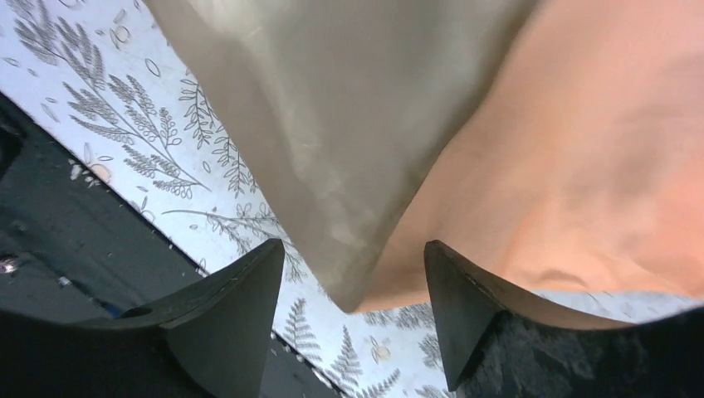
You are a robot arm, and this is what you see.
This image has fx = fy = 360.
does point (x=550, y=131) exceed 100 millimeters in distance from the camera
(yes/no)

yes

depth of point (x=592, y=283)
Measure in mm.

167

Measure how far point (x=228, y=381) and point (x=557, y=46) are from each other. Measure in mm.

157

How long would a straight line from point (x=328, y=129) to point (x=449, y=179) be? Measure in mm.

56

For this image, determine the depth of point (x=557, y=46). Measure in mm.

135

